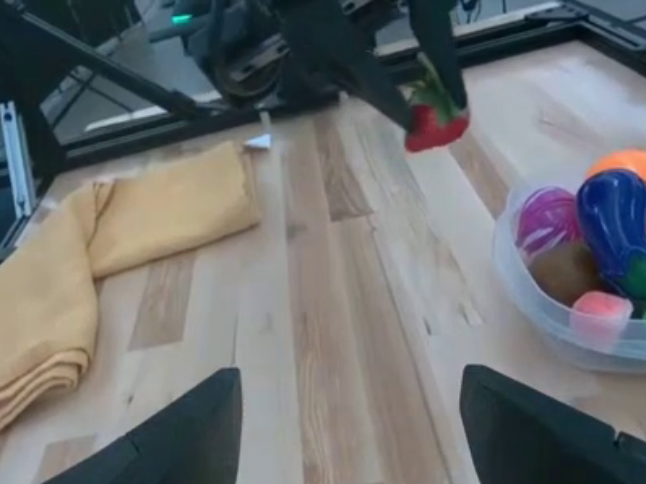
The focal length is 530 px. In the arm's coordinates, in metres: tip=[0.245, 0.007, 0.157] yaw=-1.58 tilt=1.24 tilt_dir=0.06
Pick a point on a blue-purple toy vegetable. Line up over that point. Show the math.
Blue-purple toy vegetable: pixel (615, 197)
Where the gripper would land: below the picture
Gap right in the picture ≈ 0.140 m
Gap up in the picture ≈ 0.175 m
Picture right, in the arm's axes = (cos(yaw), sin(yaw)) = (cos(-1.58), sin(-1.58)) = (-0.009, -1.000)
Picture up, in the arm's axes = (-sin(yaw), cos(yaw)) = (1.000, -0.009)
Move = gap right × picture right + gap up × picture up = 0.140 × (-0.009, -1.000) + 0.175 × (1.000, -0.009) = (0.174, -0.142) m
New position = tip + move = (0.245, 0.007) + (0.174, -0.142) = (0.419, -0.135) m
Distance to move = √(0.174² + (-0.142)²) = 0.225 m
Lined up already (within 0.02 m)? 0.225 ≥ 0.02, so no
